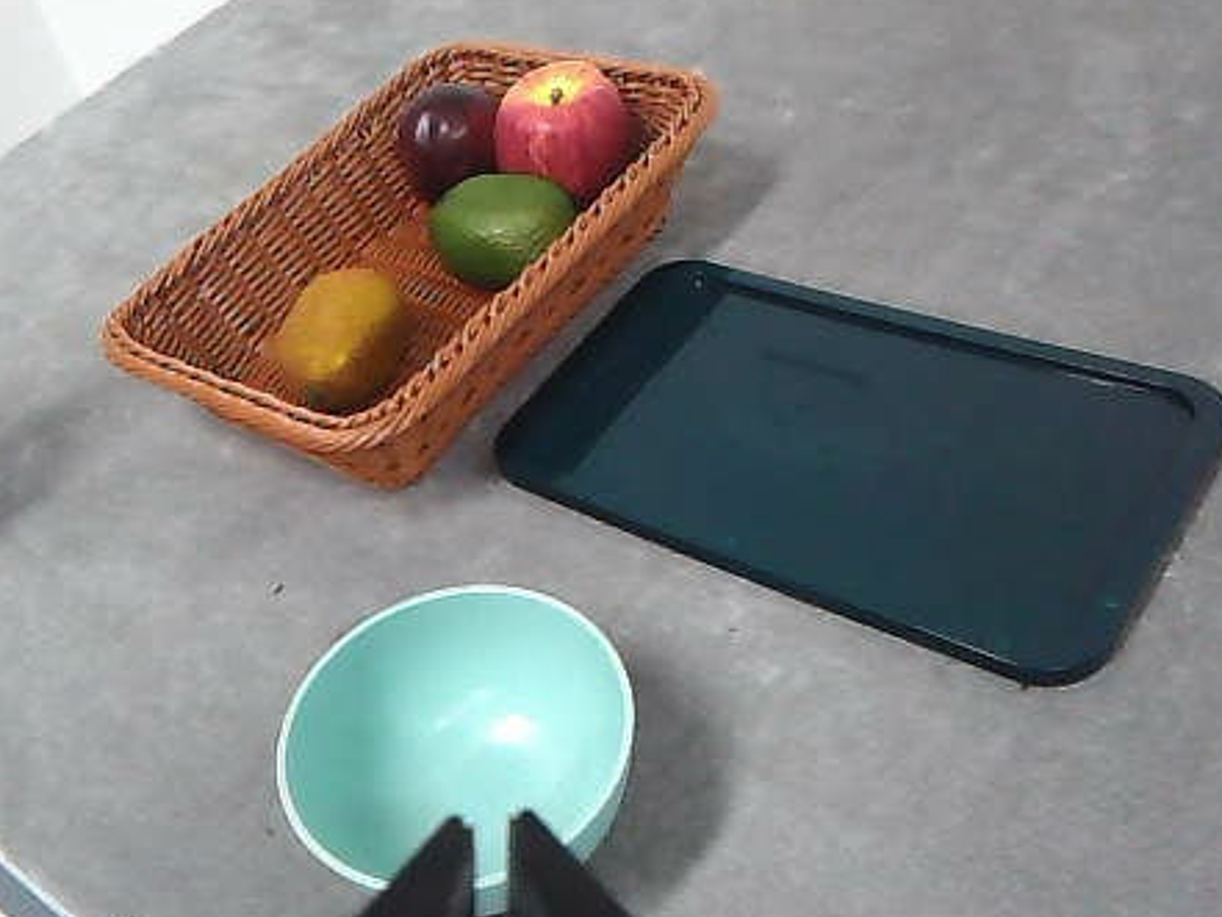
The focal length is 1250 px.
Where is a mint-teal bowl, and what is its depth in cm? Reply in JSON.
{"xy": [477, 705], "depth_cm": 45.5}
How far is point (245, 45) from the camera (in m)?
0.93
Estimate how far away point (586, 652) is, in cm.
42.7
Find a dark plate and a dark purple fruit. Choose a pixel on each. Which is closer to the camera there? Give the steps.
Dark plate: pixel (976, 491), depth ≈ 49.0 cm
Dark purple fruit: pixel (447, 123), depth ≈ 64.7 cm
Depths: 49.0 < 64.7
Closer to the camera: dark plate
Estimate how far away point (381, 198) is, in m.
0.69
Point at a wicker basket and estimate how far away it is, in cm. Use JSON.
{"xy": [342, 206], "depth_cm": 67.8}
